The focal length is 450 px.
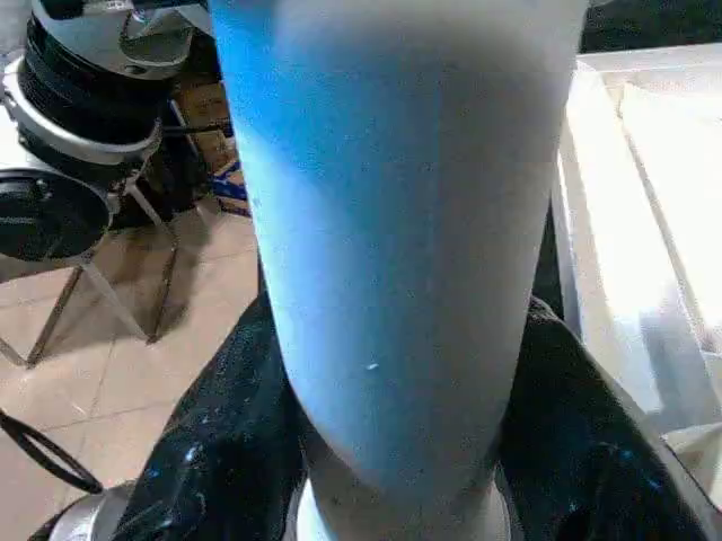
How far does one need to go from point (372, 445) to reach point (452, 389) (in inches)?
0.64

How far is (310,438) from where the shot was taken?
7.7 centimetres

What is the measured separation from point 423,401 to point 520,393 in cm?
2.3

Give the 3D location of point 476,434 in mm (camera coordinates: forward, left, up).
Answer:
(75, -19, -27)

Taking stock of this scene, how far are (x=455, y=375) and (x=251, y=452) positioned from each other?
31 millimetres

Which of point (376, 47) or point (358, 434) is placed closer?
point (376, 47)

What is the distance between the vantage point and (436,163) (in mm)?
49

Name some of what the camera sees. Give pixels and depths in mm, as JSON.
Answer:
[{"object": "leg", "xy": [395, 225], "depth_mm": 52}]

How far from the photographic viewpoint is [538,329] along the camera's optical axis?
0.083m

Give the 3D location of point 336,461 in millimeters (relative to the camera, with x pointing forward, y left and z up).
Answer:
(76, 4, -32)

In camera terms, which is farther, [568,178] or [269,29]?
[568,178]

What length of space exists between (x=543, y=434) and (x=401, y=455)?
0.023 meters

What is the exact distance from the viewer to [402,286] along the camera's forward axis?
56mm

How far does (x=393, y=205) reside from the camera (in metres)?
0.051

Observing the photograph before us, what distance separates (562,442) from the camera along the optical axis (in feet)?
0.224

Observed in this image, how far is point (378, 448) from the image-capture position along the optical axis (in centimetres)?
7.1

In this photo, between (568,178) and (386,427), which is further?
(568,178)

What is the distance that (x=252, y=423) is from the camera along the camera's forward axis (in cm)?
6.3
